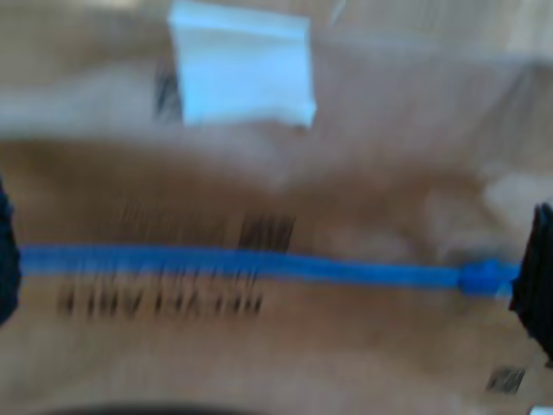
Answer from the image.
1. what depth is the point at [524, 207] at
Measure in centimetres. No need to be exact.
34 cm
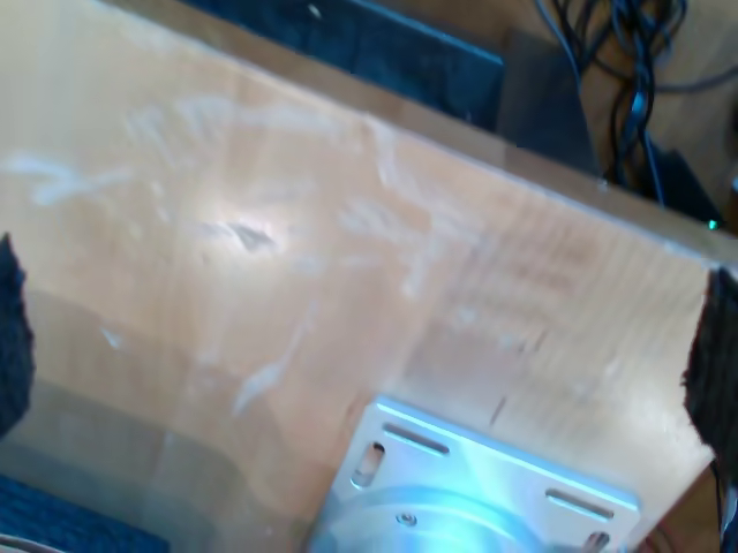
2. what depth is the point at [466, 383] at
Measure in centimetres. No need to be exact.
30 cm
